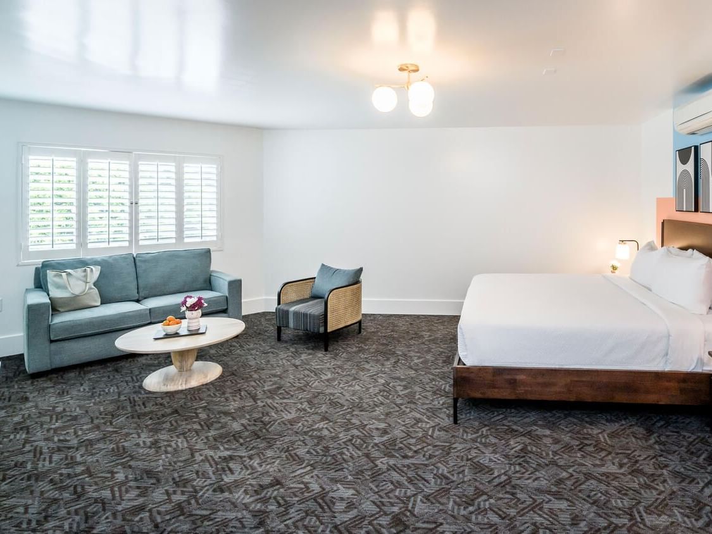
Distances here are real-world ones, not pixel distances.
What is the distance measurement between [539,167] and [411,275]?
7.68 feet

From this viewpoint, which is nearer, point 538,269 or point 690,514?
point 690,514

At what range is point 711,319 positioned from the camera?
330 centimetres

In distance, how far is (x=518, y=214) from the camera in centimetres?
659

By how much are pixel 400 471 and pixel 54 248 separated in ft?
15.0

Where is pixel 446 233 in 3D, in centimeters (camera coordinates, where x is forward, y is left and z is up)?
(676, -132, 48)

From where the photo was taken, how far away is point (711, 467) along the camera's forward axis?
8.98 ft

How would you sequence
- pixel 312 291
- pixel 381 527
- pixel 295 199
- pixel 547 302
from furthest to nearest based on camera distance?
1. pixel 295 199
2. pixel 312 291
3. pixel 547 302
4. pixel 381 527

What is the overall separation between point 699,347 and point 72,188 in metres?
6.08

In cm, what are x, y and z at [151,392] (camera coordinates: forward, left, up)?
(392, 173, -106)

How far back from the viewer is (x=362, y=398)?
3.83 m

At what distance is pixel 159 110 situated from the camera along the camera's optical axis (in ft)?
17.6

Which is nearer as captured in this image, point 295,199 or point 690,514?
point 690,514

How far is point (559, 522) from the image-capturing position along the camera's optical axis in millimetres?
2268

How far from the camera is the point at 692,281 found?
3.58 metres

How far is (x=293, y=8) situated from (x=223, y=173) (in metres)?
4.14

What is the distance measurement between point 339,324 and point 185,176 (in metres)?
2.88

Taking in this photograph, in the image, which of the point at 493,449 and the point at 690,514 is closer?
the point at 690,514

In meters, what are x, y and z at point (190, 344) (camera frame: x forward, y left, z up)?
(3.90, 1.39, -0.65)

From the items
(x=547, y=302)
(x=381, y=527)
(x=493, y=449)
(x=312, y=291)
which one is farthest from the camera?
(x=312, y=291)

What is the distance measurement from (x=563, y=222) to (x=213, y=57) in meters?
5.08

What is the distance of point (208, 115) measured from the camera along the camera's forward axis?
569 centimetres

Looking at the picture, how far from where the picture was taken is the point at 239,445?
9.96 ft
